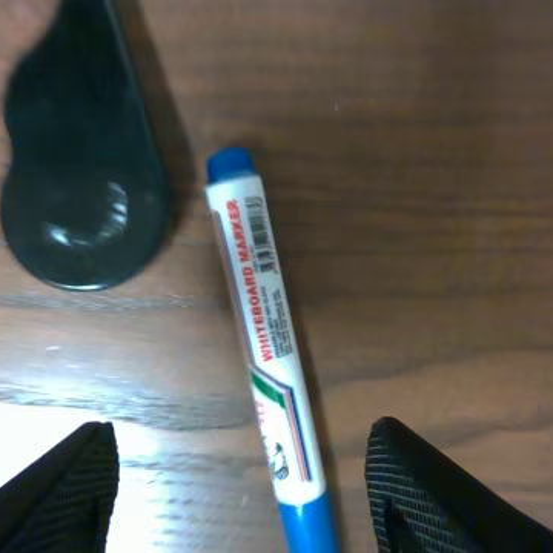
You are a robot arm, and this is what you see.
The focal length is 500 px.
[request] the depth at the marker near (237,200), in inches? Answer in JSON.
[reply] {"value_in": 5.3}
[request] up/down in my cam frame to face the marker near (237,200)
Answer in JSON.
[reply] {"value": "up"}
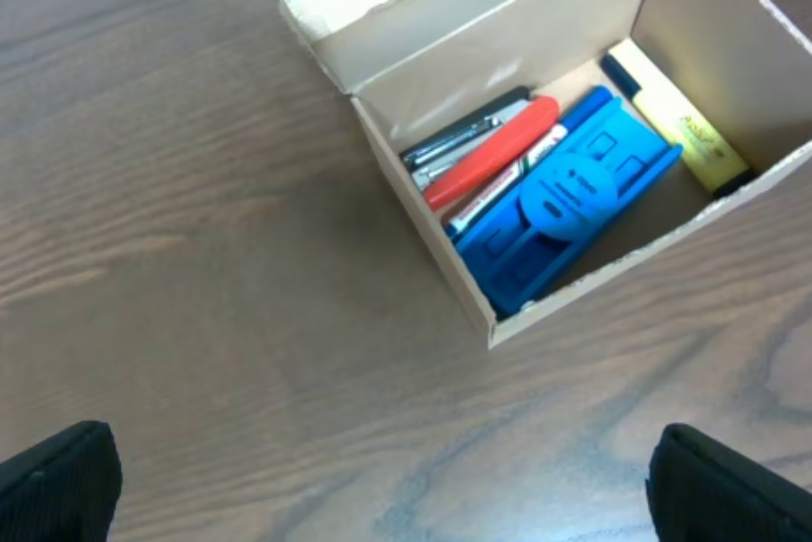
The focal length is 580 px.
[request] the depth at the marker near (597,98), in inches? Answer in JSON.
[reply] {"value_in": 14.2}
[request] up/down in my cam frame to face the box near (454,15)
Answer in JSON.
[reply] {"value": "up"}
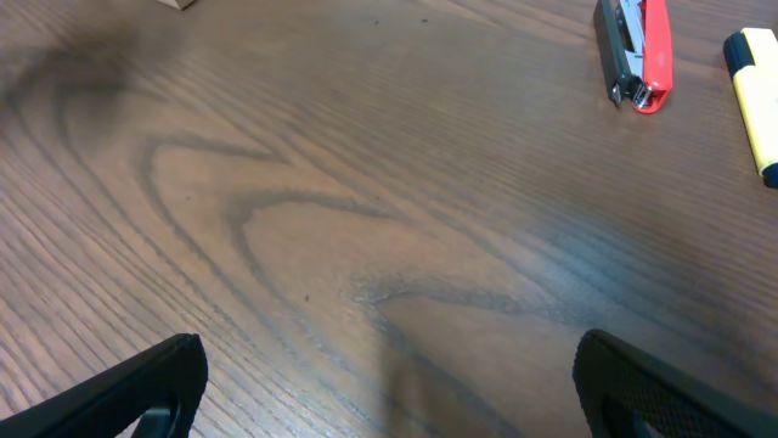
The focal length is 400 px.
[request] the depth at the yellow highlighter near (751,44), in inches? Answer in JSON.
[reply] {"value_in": 9.5}
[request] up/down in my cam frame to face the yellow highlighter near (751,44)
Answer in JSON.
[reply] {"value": "up"}
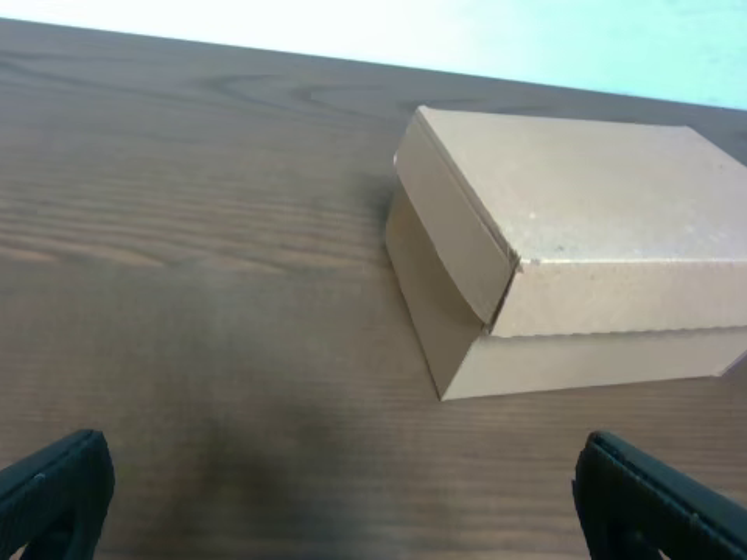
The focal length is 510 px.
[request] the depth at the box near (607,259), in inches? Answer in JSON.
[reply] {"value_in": 8.0}
